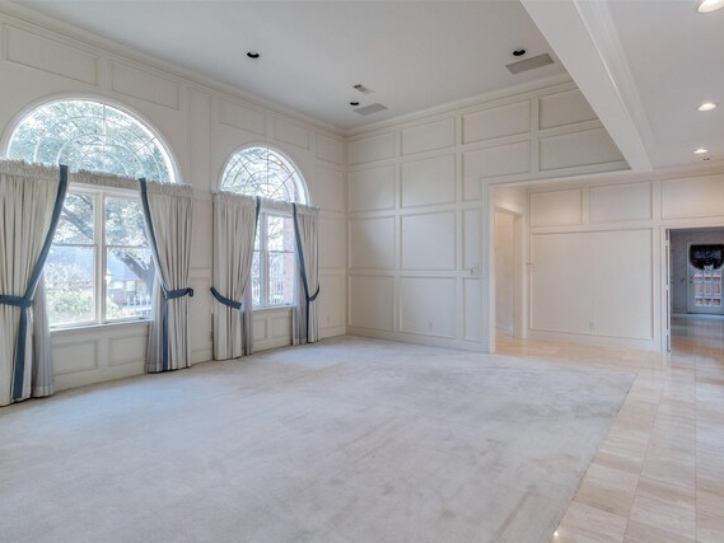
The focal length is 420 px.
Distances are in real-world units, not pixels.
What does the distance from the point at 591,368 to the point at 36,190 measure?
6516mm

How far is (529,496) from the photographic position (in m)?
2.38

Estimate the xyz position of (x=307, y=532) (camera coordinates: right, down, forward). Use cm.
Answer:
(-27, 130, 210)

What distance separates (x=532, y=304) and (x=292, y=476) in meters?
5.97

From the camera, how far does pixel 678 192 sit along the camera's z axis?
6067 mm

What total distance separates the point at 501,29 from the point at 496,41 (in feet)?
0.80

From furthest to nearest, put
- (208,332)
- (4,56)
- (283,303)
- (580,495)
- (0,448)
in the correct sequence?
(283,303), (208,332), (4,56), (0,448), (580,495)

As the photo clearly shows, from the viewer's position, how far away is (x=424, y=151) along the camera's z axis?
6.84 metres

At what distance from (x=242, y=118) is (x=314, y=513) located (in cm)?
550

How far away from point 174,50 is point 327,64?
5.81ft

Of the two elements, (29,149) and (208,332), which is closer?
(29,149)

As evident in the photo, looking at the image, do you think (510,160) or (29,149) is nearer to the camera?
(29,149)

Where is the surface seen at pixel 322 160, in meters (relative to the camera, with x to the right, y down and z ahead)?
(-0.69, -1.96, 7.45)

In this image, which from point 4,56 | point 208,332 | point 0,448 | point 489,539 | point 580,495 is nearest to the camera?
point 489,539

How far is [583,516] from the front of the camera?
2.19m

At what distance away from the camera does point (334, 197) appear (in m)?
7.67

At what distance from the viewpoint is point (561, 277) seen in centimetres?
710

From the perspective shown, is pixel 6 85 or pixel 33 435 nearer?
pixel 33 435

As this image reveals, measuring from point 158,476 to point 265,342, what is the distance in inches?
153

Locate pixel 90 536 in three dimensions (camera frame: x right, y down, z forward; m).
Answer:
(-1.33, 1.30, 2.10)

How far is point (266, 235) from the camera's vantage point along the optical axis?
658cm

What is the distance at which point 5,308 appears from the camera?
4.05 m

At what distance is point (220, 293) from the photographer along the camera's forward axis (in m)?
5.81
